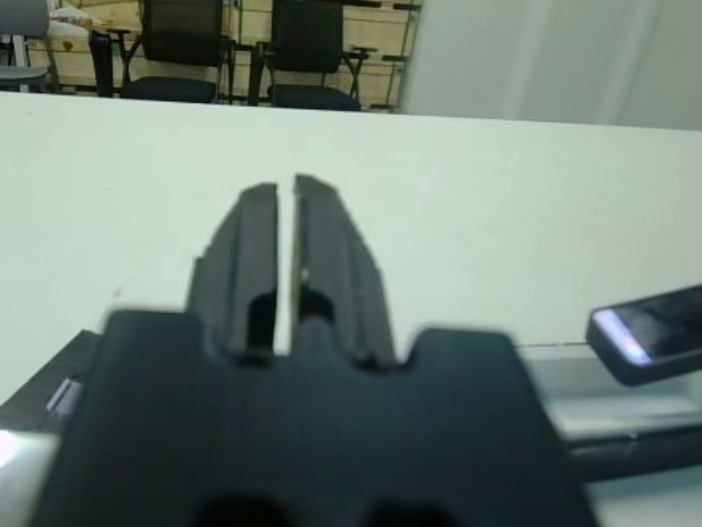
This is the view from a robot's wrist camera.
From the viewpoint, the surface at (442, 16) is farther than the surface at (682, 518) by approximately 264 centimeters.
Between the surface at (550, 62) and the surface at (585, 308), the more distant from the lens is the surface at (550, 62).
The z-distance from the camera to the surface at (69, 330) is 21 centimeters.
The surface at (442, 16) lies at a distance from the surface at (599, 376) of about 307 centimeters.
